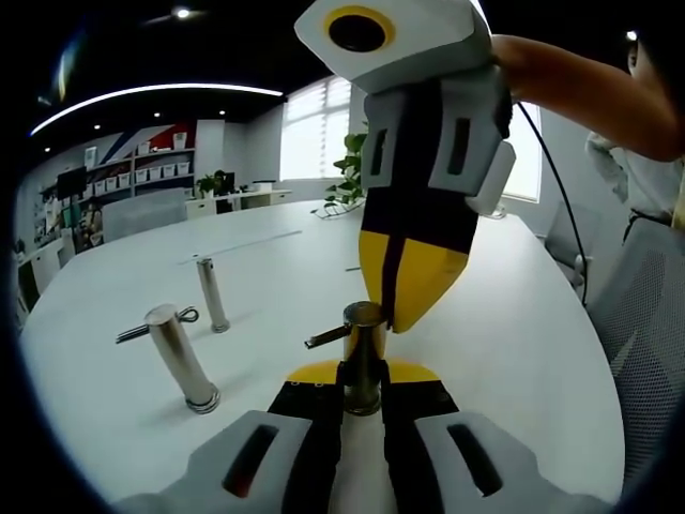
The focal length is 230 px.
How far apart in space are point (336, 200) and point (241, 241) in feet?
1.14

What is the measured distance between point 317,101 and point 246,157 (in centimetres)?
256.4

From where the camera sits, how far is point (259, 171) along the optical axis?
442.2cm

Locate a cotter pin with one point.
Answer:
(323, 337)

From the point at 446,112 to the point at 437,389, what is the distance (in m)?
0.11

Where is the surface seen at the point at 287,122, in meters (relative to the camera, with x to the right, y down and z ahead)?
(-1.384, -2.690, 3.638)

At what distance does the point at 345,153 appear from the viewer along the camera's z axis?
9.917ft

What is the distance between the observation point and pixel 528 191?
168.2 centimetres

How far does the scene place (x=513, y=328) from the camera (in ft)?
0.58

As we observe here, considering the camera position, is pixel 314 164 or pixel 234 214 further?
pixel 314 164

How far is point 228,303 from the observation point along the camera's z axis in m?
0.21

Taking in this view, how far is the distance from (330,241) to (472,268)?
268 millimetres

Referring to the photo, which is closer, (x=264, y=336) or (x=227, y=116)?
(x=264, y=336)

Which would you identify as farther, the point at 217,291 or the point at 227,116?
the point at 227,116

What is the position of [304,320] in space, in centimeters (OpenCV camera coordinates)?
(-4.8, 5.3, 19.2)

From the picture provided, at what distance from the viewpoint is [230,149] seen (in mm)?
4346

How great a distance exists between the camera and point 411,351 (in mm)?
157

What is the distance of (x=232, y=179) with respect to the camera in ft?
10.11
